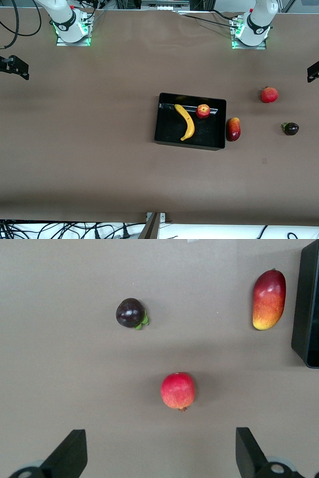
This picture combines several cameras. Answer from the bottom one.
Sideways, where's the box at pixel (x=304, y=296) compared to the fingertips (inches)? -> Right 10.0 in.
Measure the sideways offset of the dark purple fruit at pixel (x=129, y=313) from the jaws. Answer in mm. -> Left 89 mm.
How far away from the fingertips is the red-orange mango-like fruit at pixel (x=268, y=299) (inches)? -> 15.6 in.
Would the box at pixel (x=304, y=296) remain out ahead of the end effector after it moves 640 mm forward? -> No.
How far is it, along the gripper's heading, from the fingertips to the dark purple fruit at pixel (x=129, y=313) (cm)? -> 35.7 cm.
